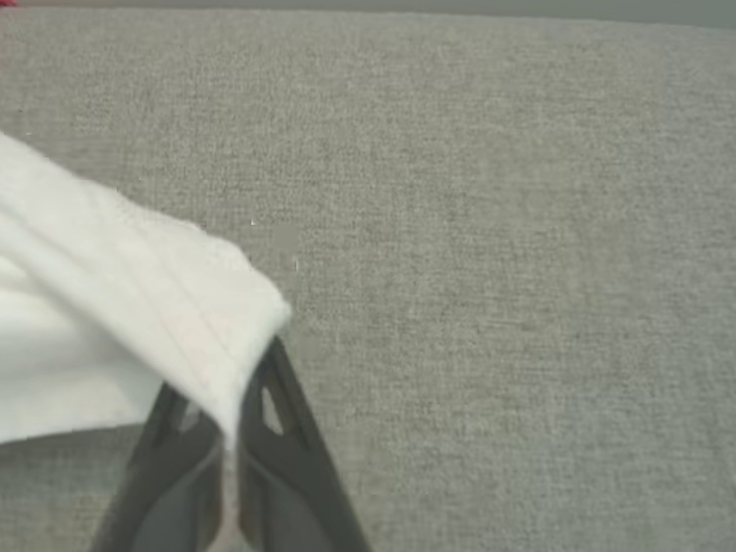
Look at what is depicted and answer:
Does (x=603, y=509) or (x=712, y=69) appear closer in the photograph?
(x=603, y=509)

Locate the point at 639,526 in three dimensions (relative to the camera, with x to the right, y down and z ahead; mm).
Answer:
(61, 58, 175)

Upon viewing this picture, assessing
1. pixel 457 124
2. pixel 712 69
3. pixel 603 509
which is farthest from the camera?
pixel 712 69

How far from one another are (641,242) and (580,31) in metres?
0.095

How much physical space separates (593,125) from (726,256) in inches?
2.17

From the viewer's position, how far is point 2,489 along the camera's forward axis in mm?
138

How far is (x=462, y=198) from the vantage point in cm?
21.2

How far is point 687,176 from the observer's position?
0.786 feet

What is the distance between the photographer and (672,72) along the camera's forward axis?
26.9 cm

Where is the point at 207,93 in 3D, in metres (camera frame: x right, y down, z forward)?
(-0.050, -0.058, 0.214)

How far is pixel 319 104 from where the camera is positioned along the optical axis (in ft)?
0.724

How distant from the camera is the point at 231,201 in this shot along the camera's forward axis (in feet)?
0.630

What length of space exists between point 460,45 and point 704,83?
0.087m

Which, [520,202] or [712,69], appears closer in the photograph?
[520,202]

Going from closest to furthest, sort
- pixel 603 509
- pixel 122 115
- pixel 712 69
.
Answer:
pixel 603 509
pixel 122 115
pixel 712 69

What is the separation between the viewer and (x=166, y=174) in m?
0.192

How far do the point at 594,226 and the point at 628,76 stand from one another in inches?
2.91

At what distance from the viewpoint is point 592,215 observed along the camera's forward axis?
0.220 m

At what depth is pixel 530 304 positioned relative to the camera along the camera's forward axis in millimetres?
198

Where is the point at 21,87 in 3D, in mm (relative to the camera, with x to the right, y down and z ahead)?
(-108, -60, 200)

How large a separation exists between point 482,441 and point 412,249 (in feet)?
0.179

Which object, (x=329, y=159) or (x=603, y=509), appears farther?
(x=329, y=159)

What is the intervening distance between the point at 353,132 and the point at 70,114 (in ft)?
0.287
